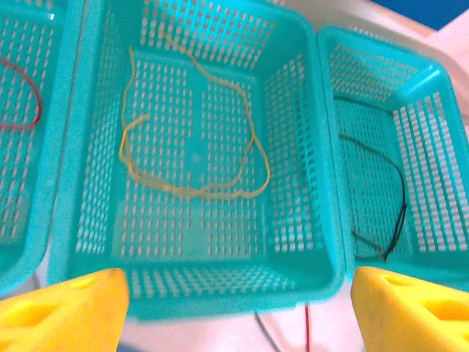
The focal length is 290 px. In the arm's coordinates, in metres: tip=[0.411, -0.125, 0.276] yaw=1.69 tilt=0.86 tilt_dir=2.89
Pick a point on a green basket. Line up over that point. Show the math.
Green basket: pixel (196, 256)
Going straight down, the gripper lands at: (156, 280)
Error right in the picture ≈ 0.050 m
Error up in the picture ≈ 0.026 m
Picture right, in the arm's axes = (cos(yaw), sin(yaw)) = (cos(1.69), sin(1.69)) = (-0.119, 0.993)
Picture up, in the arm's axes = (-sin(yaw), cos(yaw)) = (-0.993, -0.119)
Move = error right × picture right + error up × picture up = 0.050 × (-0.119, 0.993) + 0.026 × (-0.993, -0.119) = (-0.032, 0.047) m
New position = tip + move = (0.411, -0.125) + (-0.032, 0.047) = (0.379, -0.078) m
Distance to move = √((-0.032)² + 0.047²) = 0.057 m
Already lined up (within 0.02 m)? 0.057 ≥ 0.02, so no
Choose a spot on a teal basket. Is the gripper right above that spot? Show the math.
Teal basket: pixel (34, 26)
Going straight down, the gripper lands at: (156, 280)
Error right in the picture ≈ -0.163 m
Error up in the picture ≈ 0.290 m
Picture right, in the arm's axes = (cos(yaw), sin(yaw)) = (cos(1.69), sin(1.69)) = (-0.119, 0.993)
Picture up, in the arm's axes = (-sin(yaw), cos(yaw)) = (-0.993, -0.119)
Move = error right × picture right + error up × picture up = -0.163 × (-0.119, 0.993) + 0.290 × (-0.993, -0.119) = (-0.269, -0.196) m
New position = tip + move = (0.411, -0.125) + (-0.269, -0.196) = (0.142, -0.321) m
Distance to move = √((-0.269)² + (-0.196)²) = 0.333 m
Lined up (within 0.02 m)? 0.333 ≥ 0.02, so no
